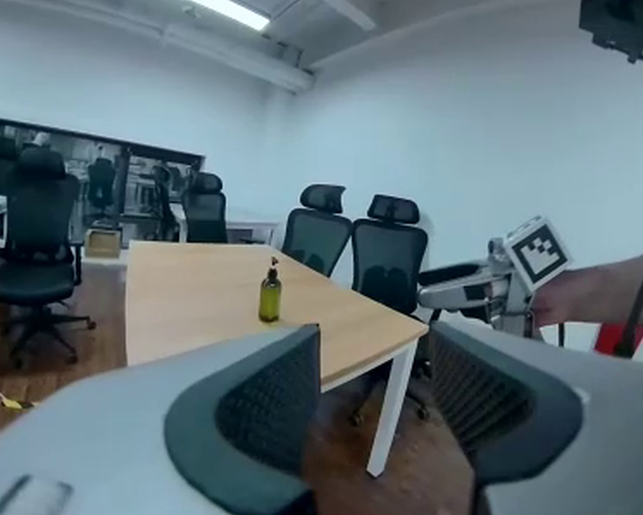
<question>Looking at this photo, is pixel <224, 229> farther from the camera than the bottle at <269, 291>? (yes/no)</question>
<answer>yes</answer>
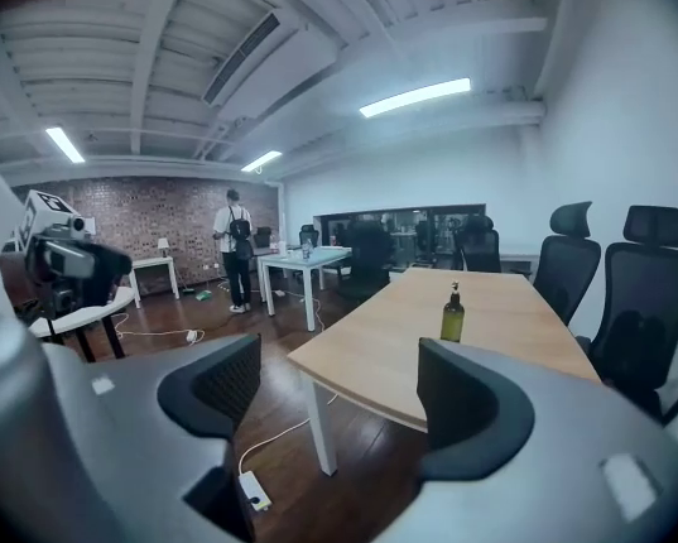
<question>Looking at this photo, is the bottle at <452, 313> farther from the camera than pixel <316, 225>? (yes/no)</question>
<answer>no</answer>
